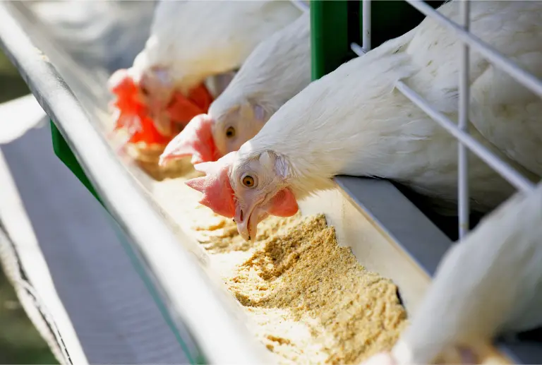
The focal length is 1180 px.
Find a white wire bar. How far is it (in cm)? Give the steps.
Position in the image: (462, 136)
Endpoints: (351, 46), (531, 190)
Size in pixels = sqrt((531 - 351)^2 + (190 - 46)^2) = 231 px
Real size: about 16.0 cm
Depth = focal length * real size / size in pixels = 1180 * 16.0 / 231 = 81.7 cm
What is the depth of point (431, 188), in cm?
96.5
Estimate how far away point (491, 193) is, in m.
0.948
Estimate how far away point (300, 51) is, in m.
1.209
